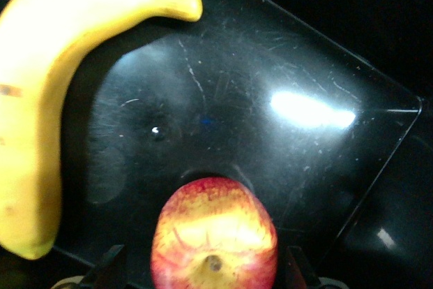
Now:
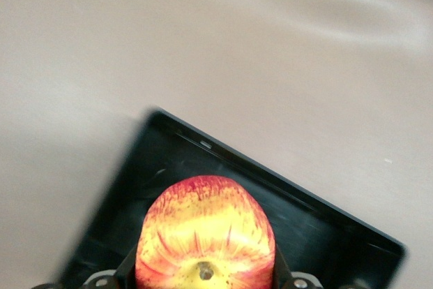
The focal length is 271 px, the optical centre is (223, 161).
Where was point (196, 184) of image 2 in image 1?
moved
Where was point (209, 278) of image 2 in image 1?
moved
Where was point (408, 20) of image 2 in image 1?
out of view
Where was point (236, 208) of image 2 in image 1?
moved
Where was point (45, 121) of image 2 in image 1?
out of view
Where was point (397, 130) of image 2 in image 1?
out of view
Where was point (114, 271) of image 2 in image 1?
on the gripper
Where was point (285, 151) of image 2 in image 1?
out of view
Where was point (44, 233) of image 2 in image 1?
out of view
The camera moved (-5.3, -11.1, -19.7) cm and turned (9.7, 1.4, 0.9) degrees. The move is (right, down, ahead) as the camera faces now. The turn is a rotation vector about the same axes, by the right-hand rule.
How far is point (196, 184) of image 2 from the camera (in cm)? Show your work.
In image 1: it moved, so can't triangulate
Depth ≈ 14.7 cm
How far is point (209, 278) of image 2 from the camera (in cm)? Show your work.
In image 1: it moved, so can't triangulate
Depth ≈ 11.9 cm
